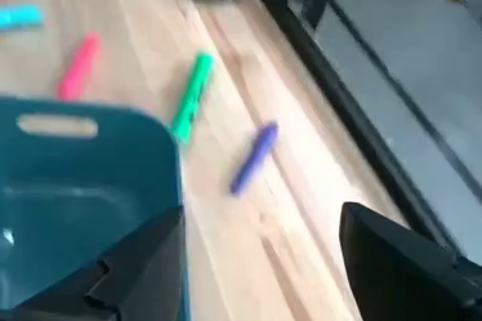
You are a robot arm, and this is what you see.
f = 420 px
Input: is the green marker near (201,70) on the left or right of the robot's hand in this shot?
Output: left
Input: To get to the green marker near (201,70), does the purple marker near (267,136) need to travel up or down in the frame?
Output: up
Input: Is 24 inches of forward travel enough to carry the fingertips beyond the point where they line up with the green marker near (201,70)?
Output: yes
